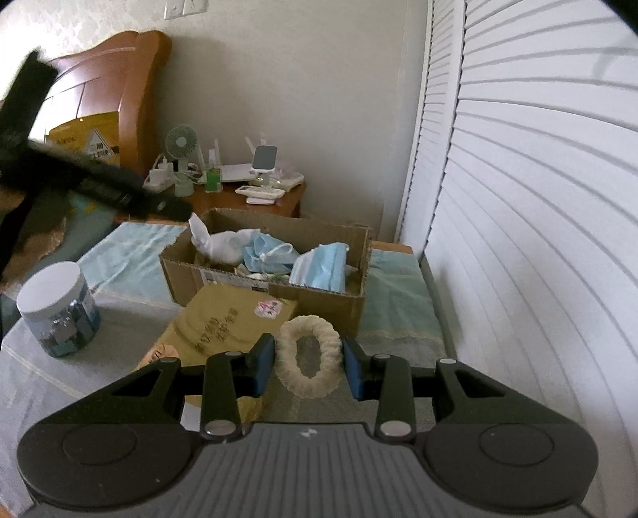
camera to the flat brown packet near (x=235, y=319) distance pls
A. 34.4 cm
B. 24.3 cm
B
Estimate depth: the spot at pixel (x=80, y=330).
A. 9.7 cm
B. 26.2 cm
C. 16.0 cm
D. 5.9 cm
B
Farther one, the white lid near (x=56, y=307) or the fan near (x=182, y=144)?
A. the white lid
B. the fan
B
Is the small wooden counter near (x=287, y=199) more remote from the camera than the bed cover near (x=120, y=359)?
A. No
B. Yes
B
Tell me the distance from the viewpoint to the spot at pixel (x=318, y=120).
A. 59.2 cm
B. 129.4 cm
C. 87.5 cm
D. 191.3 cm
C
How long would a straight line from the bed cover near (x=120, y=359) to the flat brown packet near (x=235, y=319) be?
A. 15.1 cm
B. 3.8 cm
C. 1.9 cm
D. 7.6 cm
A
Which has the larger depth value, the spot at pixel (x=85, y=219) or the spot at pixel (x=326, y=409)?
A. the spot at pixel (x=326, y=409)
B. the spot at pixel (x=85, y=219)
B
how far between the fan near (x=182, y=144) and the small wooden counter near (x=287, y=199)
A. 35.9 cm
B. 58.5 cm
A
